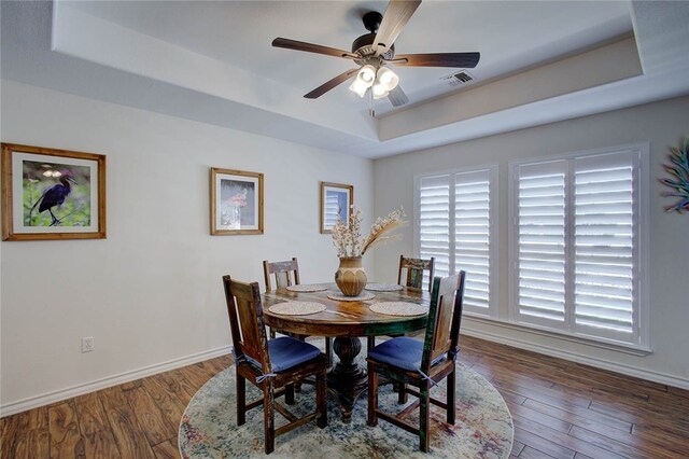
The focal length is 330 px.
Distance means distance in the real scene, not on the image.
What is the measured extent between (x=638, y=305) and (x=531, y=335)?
39.1 inches

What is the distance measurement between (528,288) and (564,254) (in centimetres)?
51

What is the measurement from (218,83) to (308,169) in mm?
1689

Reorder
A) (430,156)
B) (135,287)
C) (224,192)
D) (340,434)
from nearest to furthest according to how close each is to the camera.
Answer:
(340,434) → (135,287) → (224,192) → (430,156)

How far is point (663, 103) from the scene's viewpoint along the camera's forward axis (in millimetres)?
2861

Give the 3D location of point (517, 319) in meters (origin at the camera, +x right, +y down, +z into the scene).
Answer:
(1.92, 1.00, 3.68)

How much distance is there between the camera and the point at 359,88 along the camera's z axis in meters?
2.19

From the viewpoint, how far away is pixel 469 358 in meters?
3.35

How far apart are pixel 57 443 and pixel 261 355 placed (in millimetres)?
1432

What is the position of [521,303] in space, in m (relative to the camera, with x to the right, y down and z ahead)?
(1.94, 0.81, 3.64)

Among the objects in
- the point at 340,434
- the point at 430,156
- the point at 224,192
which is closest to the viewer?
the point at 340,434

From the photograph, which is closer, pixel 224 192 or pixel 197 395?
pixel 197 395

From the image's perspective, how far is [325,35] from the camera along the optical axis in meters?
2.38

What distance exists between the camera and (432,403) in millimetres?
2285

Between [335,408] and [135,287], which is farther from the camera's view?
[135,287]

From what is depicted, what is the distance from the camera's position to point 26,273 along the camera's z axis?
2.48 m

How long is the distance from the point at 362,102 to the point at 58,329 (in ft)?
11.3

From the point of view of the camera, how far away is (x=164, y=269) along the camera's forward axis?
3133mm

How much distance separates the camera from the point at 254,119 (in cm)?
329

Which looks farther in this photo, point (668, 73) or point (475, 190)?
point (475, 190)

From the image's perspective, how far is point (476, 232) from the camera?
13.1 feet

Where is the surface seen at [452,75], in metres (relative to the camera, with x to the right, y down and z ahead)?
(0.97, -1.38, 2.97)

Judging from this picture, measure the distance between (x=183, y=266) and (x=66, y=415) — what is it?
1370 mm
